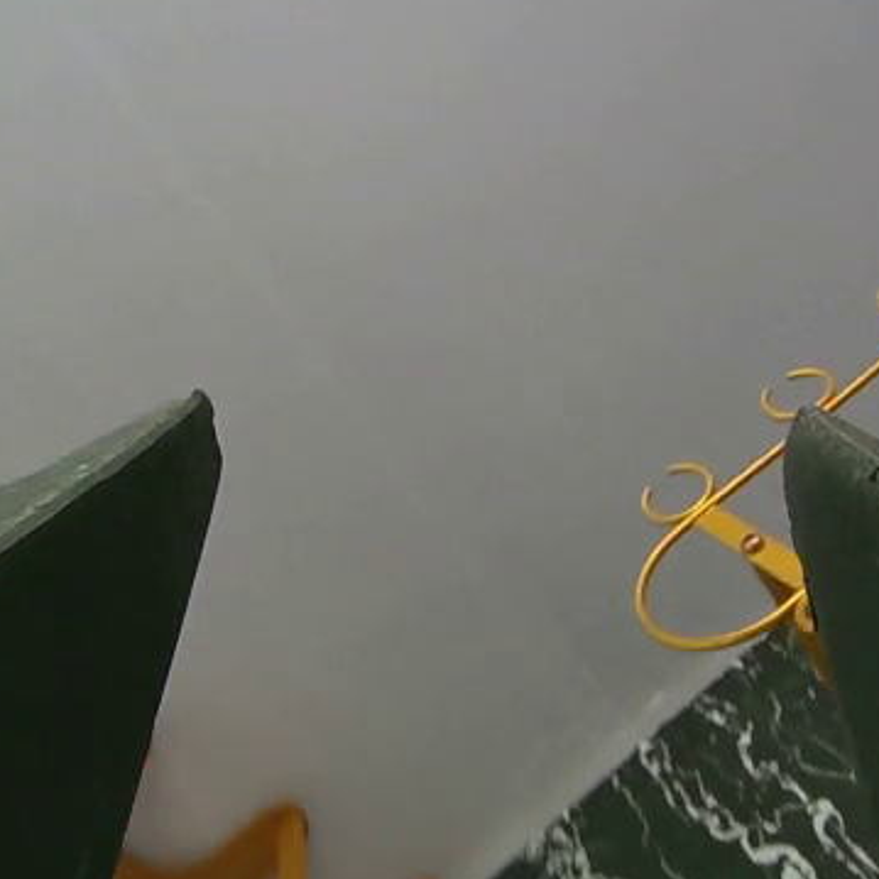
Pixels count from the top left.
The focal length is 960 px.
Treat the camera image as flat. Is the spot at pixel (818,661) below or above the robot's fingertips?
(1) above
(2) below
(2)
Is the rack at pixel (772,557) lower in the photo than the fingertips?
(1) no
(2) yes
(2)
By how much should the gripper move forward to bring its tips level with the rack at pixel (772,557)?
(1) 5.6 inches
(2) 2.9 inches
(2)
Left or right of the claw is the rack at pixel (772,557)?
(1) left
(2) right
(2)
